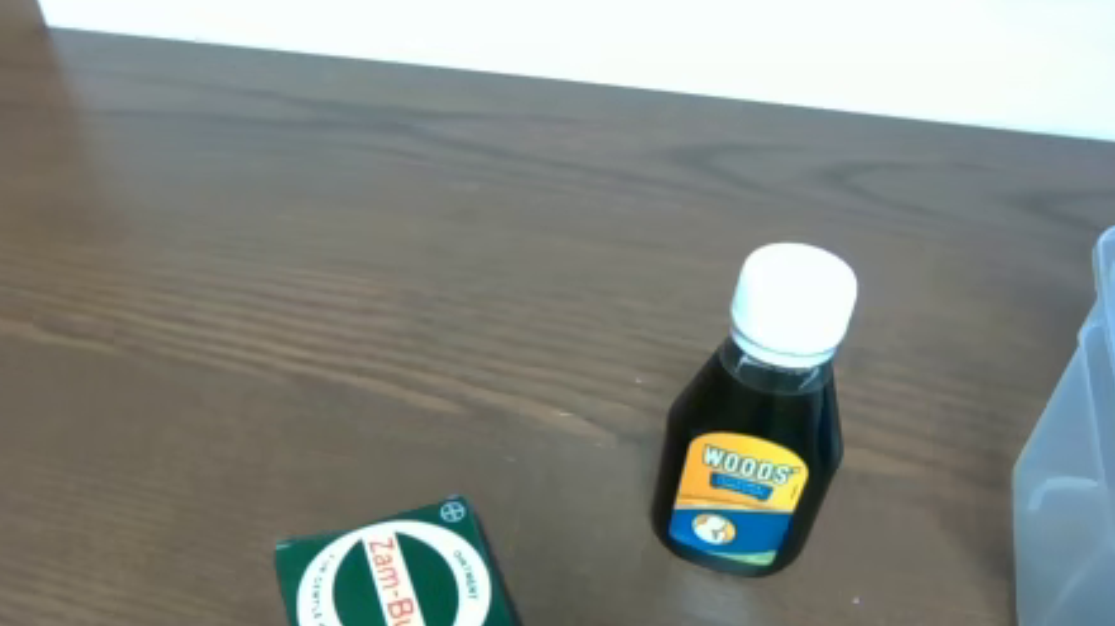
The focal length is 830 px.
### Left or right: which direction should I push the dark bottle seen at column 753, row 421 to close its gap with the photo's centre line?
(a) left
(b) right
(a)

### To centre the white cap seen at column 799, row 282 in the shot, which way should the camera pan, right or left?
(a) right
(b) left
(a)

